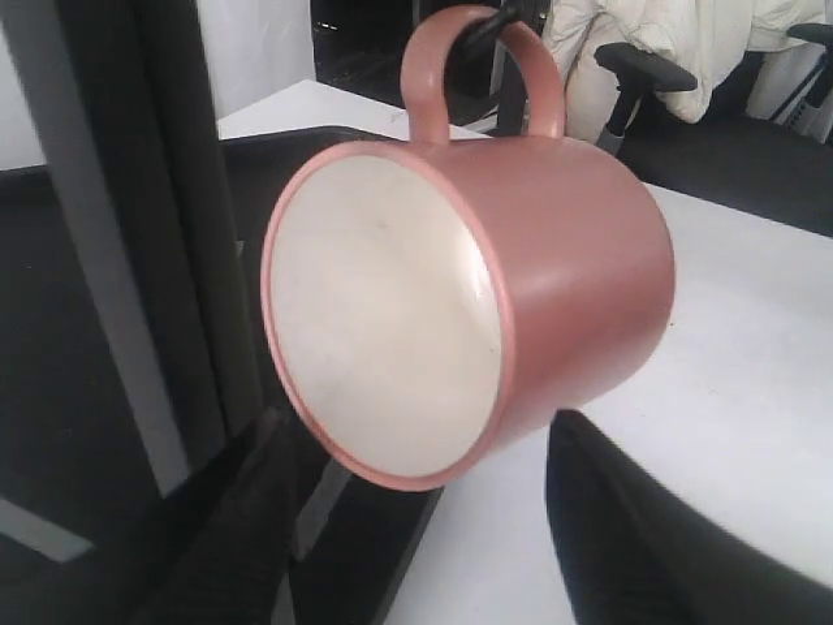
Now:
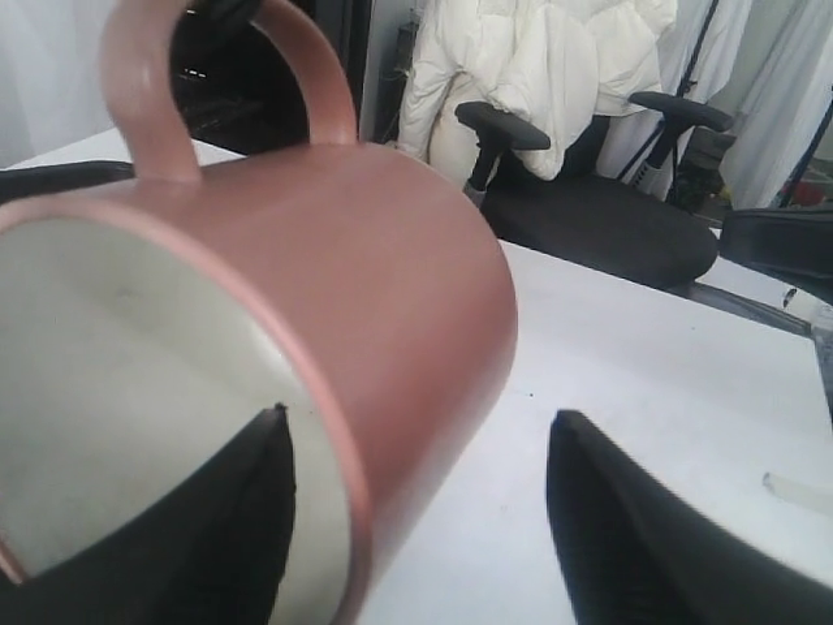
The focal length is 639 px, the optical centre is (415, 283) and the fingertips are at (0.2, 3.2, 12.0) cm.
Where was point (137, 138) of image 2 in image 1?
[416, 114]
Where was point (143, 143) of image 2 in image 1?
[420, 117]
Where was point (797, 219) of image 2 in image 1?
out of view
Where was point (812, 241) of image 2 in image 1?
out of view
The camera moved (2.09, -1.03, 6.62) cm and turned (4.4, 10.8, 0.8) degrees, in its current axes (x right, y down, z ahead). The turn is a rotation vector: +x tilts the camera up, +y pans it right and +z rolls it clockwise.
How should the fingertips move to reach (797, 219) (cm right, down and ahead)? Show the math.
Same point in image 1: out of view, so can't triangulate
Estimated depth ≈ 29.1 cm
Right of the camera ≈ 17.2 cm
Down from the camera ≈ -2.9 cm
From the fingertips = (right, down, depth) − fingertips = (17.2, -2.9, 29.1) − (0.2, 3.2, 12.0) = (17.0, -6.1, 17.1) cm
Between the fingers? no
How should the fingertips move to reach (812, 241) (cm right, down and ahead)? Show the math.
Same point in image 1: out of view, so can't triangulate
Estimated depth ≈ 28.9 cm
Right of the camera ≈ 17.7 cm
Down from the camera ≈ -1.9 cm
From the fingertips = (right, down, depth) − fingertips = (17.7, -1.9, 28.9) − (0.2, 3.2, 12.0) = (17.5, -5.1, 16.9) cm
Between the fingers? no
